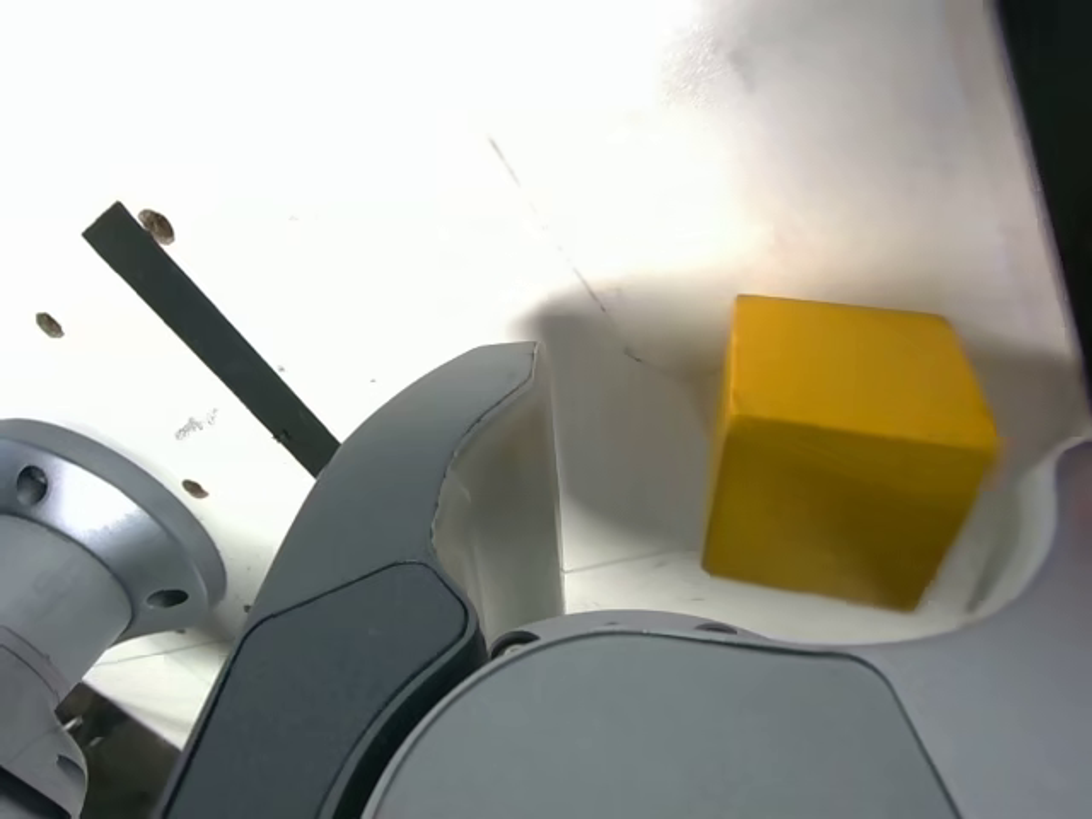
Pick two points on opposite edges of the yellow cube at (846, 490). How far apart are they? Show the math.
True span ≈ 5.4 cm
Edges: (828, 595), (878, 309)
Apparent span = √((878 - 828)² + (595 - 309)²) = 290 px
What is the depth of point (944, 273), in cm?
12.2
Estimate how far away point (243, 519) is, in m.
0.232
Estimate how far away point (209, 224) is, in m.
0.159
